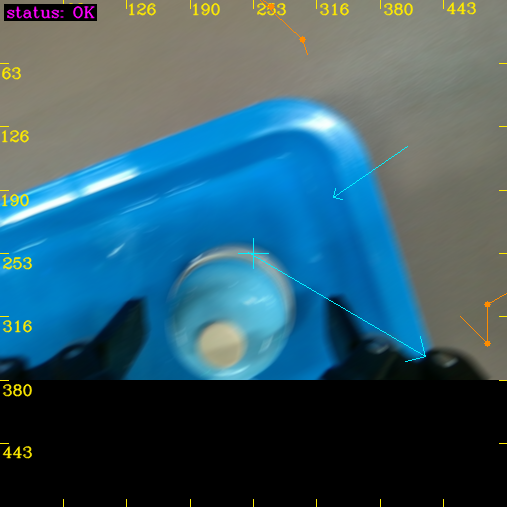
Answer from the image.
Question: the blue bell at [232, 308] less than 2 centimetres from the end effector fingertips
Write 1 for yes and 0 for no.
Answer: 0

